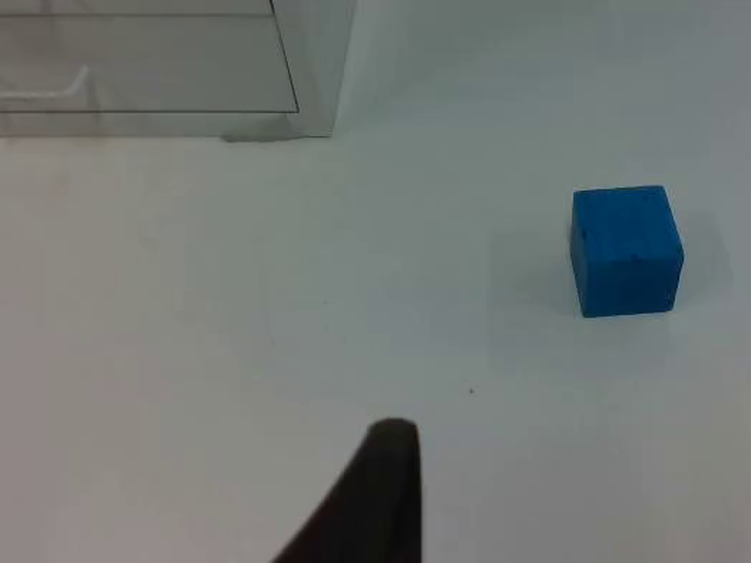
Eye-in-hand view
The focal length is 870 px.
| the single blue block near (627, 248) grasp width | 6.1 centimetres |
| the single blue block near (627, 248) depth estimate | 43.6 centimetres |
